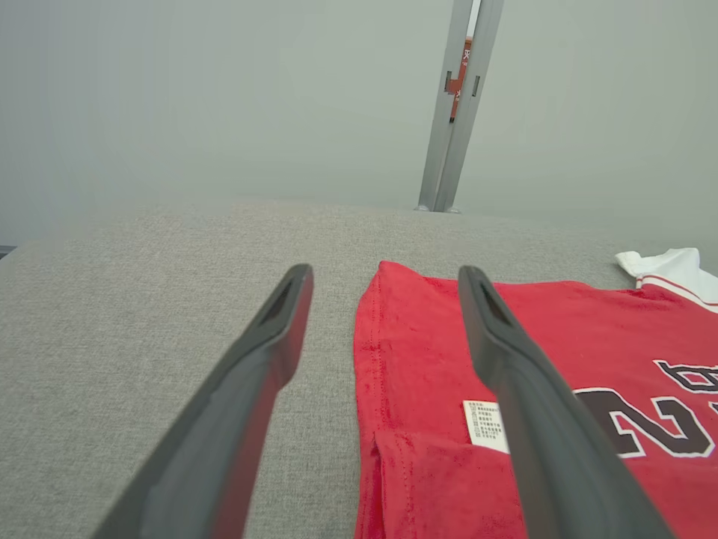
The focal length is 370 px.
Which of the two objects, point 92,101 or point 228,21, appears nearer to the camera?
point 228,21

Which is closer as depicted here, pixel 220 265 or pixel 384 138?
pixel 220 265

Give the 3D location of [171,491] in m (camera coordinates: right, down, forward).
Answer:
(-0.028, 0.033, 0.055)

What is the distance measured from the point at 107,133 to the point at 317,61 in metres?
0.421

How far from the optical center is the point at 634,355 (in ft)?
0.862

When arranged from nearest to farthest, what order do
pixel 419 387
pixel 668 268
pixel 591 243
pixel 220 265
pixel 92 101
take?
pixel 419 387 < pixel 220 265 < pixel 668 268 < pixel 591 243 < pixel 92 101

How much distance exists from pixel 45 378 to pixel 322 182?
23.10 inches

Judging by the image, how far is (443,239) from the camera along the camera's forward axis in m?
0.388

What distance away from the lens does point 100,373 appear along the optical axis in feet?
0.754

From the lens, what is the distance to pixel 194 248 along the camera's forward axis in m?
0.345

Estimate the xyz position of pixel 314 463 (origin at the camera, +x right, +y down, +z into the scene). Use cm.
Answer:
(-2.3, 10.2, 19.5)

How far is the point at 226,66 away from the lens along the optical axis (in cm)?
62.3

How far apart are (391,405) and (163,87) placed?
2.269 feet

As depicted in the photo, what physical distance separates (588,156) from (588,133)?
5.0cm

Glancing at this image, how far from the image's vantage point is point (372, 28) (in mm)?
592

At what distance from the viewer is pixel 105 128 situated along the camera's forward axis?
679 mm

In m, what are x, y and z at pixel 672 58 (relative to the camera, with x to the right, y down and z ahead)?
(0.574, -0.388, 0.606)

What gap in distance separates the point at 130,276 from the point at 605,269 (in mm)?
449

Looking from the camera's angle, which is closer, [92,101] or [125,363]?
[125,363]

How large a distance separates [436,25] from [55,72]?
666 millimetres

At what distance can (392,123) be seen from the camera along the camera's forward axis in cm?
67.9

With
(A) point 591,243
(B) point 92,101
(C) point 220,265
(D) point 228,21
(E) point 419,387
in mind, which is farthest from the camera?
(B) point 92,101

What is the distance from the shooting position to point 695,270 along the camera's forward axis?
36.6 cm
